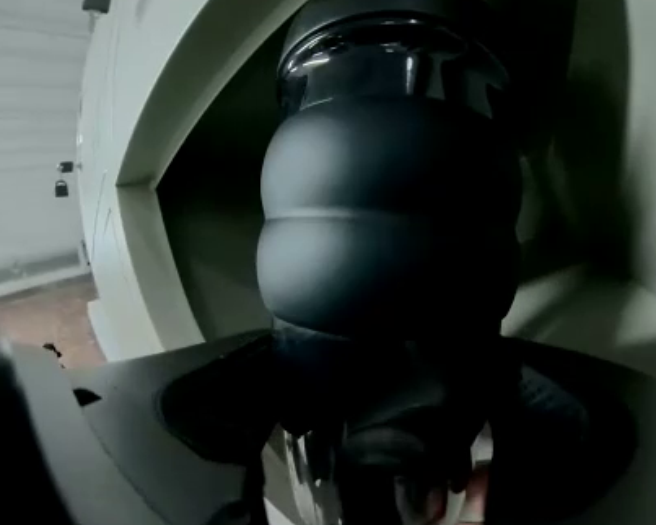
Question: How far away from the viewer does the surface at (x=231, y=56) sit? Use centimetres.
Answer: around 7.7 cm

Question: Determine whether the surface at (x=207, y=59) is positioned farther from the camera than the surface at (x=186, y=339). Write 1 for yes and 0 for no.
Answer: 0

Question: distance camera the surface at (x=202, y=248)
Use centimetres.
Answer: around 17.0 cm

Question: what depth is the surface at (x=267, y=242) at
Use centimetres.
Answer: around 9.4 cm

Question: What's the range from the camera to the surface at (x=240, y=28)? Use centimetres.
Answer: around 6.6 cm

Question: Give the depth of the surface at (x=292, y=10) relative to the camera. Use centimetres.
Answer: around 6.1 cm

